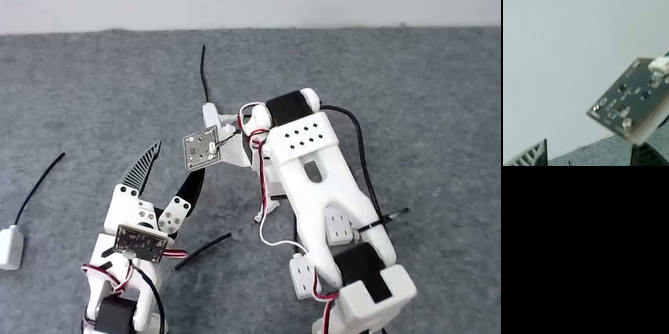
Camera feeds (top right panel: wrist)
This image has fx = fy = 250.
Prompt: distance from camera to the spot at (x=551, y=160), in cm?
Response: About 47.5 centimeters from the camera.

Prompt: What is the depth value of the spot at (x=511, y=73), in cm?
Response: Around 42.9 centimeters.

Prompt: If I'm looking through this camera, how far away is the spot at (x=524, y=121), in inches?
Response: About 17.6 inches.

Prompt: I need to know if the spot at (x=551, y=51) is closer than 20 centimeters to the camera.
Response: nope

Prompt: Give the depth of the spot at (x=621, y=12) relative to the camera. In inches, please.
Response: The camera is 18.4 inches from the spot at (x=621, y=12).

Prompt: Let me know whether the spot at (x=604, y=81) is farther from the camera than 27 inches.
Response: nope

